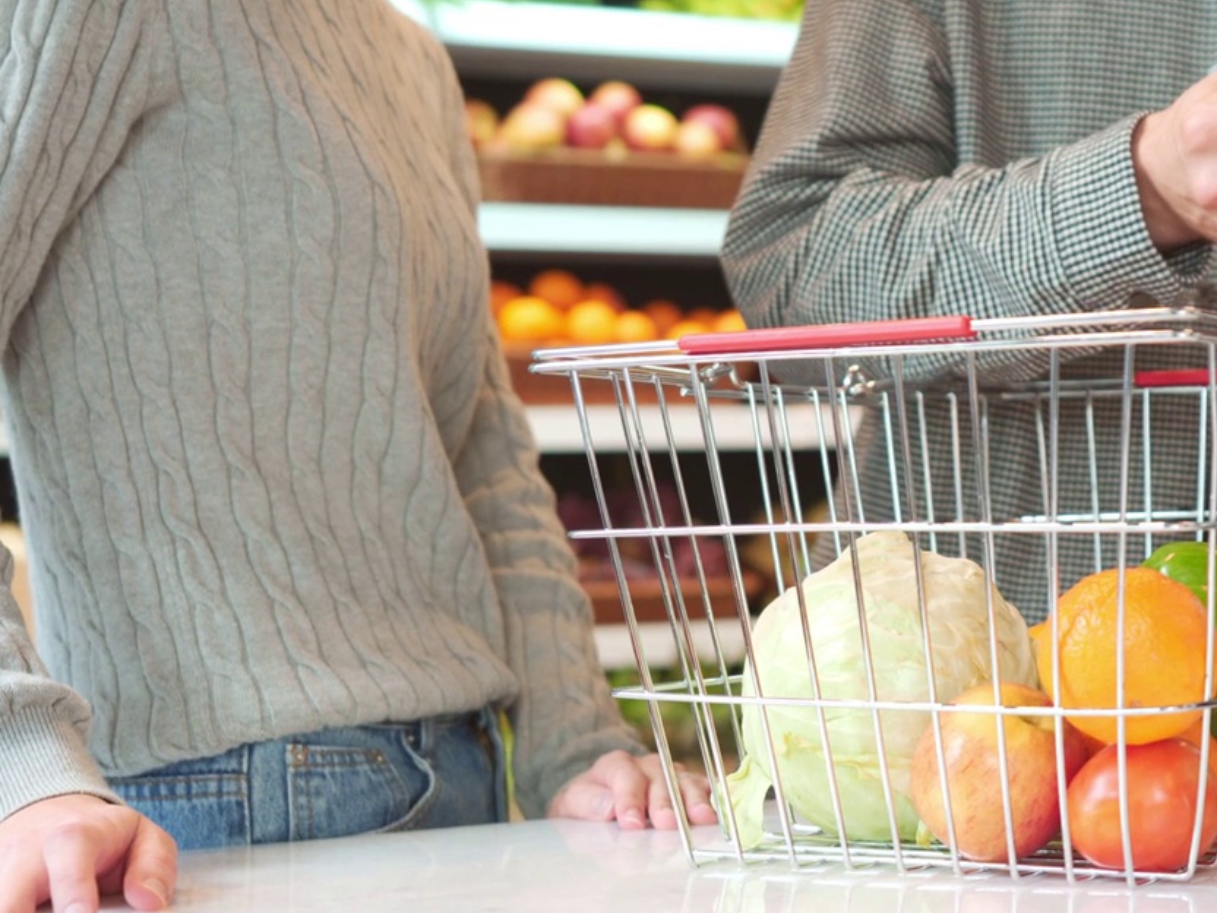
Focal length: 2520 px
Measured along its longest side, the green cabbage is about 159 mm.
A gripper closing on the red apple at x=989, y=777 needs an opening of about 77 mm.
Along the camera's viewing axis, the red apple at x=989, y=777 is 1059 mm out.
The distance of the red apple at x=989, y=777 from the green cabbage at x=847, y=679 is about 79 mm.
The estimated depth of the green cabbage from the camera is 1093 mm.
